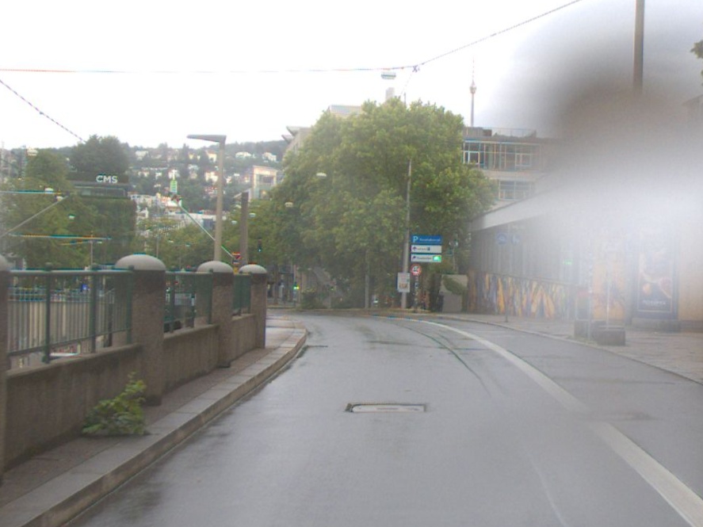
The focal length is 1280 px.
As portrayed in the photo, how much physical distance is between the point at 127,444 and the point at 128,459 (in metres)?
0.85

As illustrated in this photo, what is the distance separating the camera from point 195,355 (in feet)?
51.3

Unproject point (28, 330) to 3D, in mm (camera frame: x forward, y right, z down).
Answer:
(9425, -2281, 448)

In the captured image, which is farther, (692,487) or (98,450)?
(98,450)

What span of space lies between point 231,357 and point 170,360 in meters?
3.89

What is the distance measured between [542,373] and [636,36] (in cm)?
2404

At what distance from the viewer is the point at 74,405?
33.8 ft

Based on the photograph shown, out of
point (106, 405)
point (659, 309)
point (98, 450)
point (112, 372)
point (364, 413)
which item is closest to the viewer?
point (98, 450)

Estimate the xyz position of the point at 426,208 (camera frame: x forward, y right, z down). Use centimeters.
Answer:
(7971, 465, -324)

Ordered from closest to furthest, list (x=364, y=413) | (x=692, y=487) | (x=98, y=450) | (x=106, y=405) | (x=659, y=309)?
(x=692, y=487), (x=98, y=450), (x=106, y=405), (x=364, y=413), (x=659, y=309)

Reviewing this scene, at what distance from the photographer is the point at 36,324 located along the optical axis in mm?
9572

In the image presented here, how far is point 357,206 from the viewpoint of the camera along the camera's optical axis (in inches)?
3129

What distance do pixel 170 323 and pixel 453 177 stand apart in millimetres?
65995

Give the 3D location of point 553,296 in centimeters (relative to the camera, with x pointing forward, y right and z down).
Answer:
(4985, 792, 124)

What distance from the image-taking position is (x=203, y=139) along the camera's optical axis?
65.7 ft

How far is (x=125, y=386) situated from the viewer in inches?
472

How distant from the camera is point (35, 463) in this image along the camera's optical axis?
364 inches

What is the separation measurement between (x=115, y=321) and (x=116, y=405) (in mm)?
1380

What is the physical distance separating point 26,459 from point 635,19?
34469 millimetres

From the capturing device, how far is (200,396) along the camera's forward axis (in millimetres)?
14145

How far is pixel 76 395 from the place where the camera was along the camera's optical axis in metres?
10.3

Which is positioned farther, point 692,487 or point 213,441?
point 213,441
